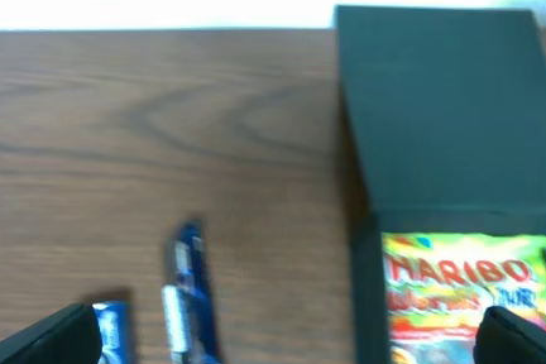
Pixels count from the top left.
Looking at the image, does the dark blue mint box @ (485,156) sit to the right of the end effector? Return JSON.
Answer:
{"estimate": true}
With 0.08 m more along my pointing direction, would I still be short of the dark blue mint box @ (485,156)? Return JSON.
Answer:
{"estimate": true}
